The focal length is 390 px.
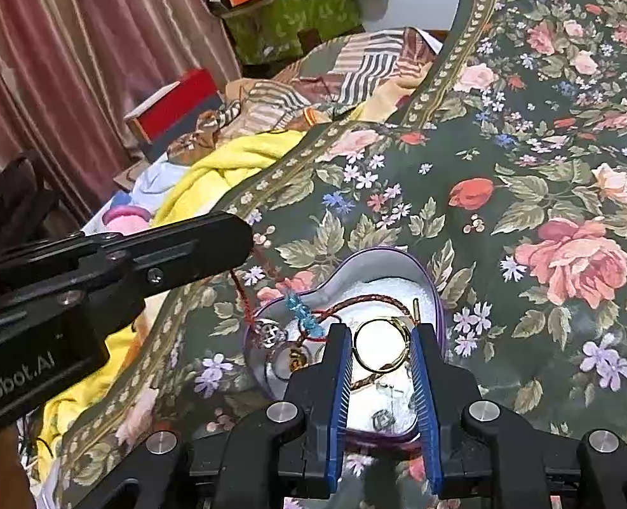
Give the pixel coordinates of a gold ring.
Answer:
[380, 342]

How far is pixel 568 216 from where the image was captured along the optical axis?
7.12 inches

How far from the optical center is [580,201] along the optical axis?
0.184 m

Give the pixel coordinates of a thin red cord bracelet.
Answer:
(248, 311)

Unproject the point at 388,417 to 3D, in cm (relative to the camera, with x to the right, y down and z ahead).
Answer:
(2.9, 6.7, 14.9)

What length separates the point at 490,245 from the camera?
19.3cm

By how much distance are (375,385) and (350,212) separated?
0.133m

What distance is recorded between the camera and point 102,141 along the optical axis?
56.10 inches

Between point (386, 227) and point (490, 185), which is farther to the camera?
point (386, 227)

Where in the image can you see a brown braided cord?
(369, 298)

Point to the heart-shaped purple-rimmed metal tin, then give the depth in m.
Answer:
[387, 258], 0.198 m

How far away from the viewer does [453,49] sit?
1.553ft

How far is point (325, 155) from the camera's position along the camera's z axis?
0.316 m

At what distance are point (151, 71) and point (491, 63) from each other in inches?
60.33

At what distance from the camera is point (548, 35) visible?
1.356 ft

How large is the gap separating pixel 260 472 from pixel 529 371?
5.62 inches

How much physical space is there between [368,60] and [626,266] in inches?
35.20

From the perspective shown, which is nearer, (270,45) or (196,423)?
(196,423)

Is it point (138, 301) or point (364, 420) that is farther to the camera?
point (364, 420)

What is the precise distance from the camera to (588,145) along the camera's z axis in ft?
0.728

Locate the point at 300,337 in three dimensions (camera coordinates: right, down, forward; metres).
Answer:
(-0.007, 0.041, 0.191)
